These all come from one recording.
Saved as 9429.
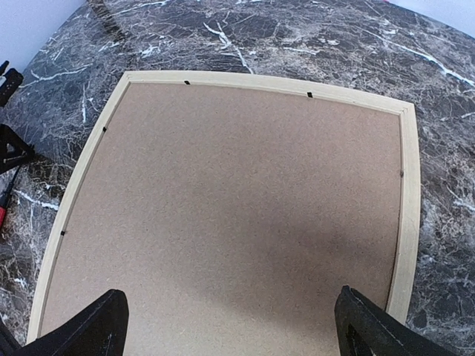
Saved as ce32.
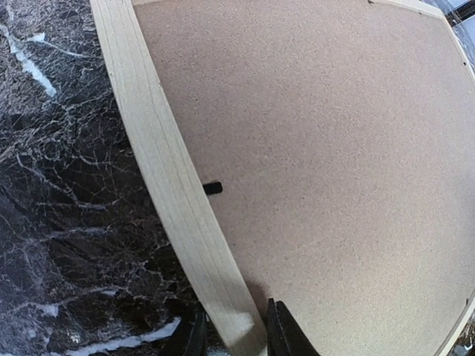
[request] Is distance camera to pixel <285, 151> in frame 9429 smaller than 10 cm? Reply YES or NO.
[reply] NO
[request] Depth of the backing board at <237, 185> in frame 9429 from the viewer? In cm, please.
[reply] 21.3
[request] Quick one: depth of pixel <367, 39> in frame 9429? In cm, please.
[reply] 27.8
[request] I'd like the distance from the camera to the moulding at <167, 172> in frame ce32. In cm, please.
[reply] 9.2
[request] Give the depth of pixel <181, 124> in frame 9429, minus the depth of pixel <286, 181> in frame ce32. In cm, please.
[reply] 13.3
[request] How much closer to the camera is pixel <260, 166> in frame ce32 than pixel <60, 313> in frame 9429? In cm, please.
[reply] 8.2
